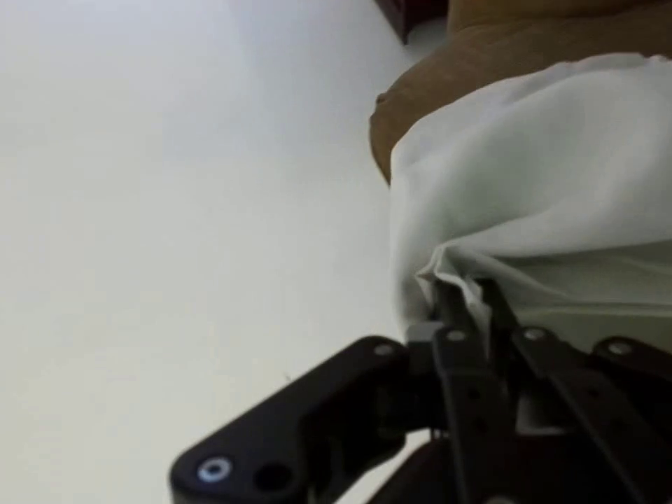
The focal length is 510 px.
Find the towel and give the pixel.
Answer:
[582,154]

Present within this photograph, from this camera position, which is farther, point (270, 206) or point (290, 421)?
point (270, 206)

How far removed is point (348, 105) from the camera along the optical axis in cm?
96.0

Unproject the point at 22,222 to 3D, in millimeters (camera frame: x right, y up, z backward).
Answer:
(-502, 48, -859)

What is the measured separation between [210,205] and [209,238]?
63 millimetres

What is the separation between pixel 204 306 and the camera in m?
0.786

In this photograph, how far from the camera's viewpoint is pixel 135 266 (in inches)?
32.26

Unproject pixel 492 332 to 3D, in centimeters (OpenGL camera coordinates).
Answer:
(4.2, -2.1, -13.5)

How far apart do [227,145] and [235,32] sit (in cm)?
28.1

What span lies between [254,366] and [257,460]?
678 mm

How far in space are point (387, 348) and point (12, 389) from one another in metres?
0.790

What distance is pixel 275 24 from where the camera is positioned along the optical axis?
1.057 meters

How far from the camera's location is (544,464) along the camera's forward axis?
84 millimetres

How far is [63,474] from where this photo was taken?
0.690m

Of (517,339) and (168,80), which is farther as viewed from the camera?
(168,80)

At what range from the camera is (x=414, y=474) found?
8.4 centimetres

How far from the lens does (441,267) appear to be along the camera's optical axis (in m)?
0.161

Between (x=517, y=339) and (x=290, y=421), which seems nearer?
(x=290, y=421)
